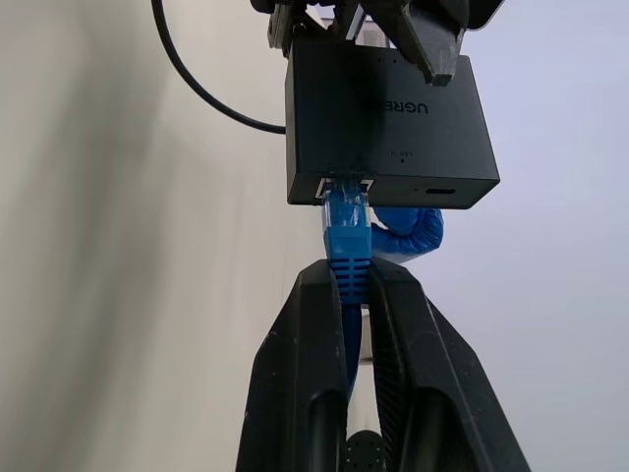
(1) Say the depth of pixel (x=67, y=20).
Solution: roughly 21.8 centimeters
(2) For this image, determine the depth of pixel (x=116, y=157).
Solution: roughly 22.7 centimeters
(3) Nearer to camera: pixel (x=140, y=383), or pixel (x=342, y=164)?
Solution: pixel (x=342, y=164)
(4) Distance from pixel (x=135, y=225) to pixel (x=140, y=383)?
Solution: roughly 8.8 centimeters
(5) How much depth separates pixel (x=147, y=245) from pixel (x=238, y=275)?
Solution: roughly 7.8 centimeters
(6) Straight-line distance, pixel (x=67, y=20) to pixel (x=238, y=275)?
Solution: roughly 19.7 centimeters
